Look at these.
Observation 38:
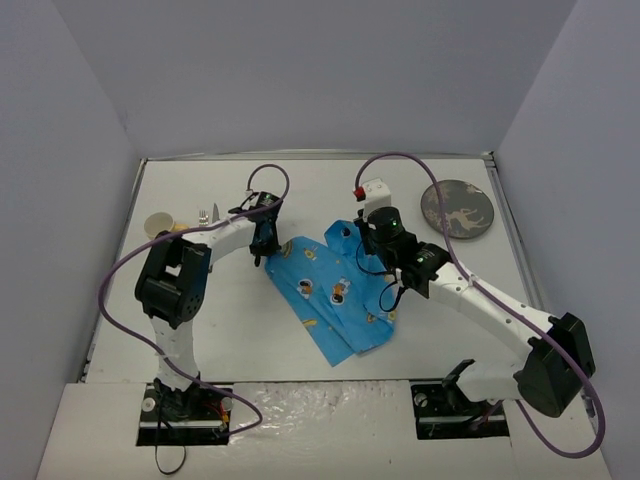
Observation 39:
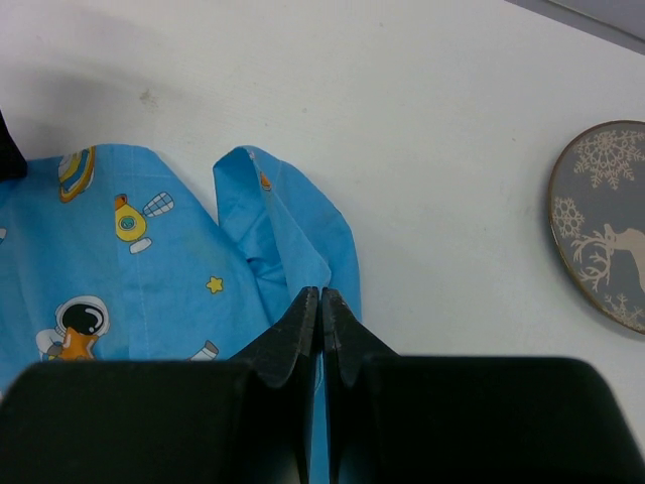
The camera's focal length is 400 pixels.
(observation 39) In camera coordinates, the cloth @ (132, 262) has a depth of 0.307 m.
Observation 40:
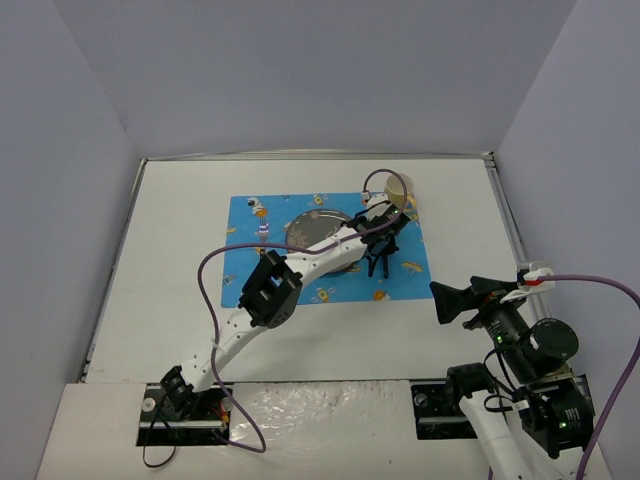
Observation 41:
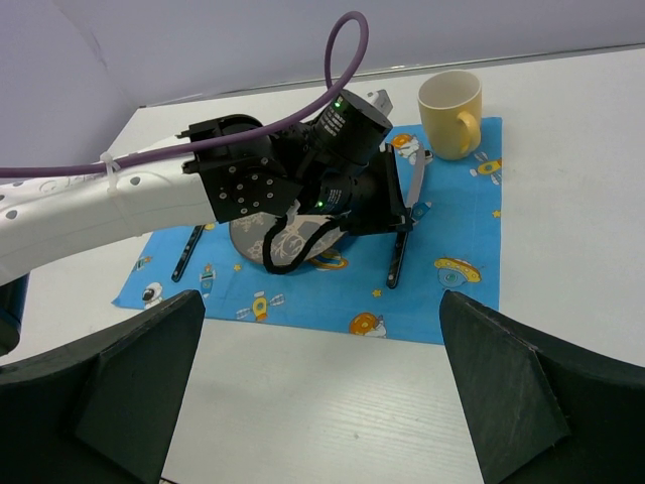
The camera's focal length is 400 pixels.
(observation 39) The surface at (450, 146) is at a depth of 0.384 m.
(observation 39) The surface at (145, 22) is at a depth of 0.369 m.
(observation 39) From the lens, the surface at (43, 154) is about 0.328 m away.
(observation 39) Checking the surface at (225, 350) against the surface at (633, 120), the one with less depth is the surface at (225, 350).
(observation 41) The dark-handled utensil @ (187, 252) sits 0.626 m from the camera.
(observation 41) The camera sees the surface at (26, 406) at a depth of 0.062 m.
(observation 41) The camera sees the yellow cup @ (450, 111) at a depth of 0.485 m.
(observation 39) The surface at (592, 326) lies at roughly 0.362 m from the camera.
